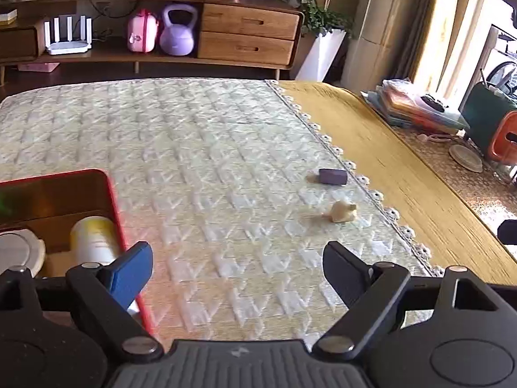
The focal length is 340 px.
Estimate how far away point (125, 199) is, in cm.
35.1
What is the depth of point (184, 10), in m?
1.537
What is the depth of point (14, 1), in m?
1.261
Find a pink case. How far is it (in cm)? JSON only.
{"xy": [143, 24], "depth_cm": 149.0}
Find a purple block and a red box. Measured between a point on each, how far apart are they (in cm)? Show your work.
Purple block: at (327, 176), depth: about 42.5 cm
Red box: at (46, 204), depth: about 28.5 cm
Gap in the image plane: about 30.2 cm
Depth gap = 42.5 - 28.5 = 14.0 cm
Total distance = sqrt(gap in the image plane^2 + depth gap^2) = sqrt(30.2^2 + 14.0^2) = 33.3 cm
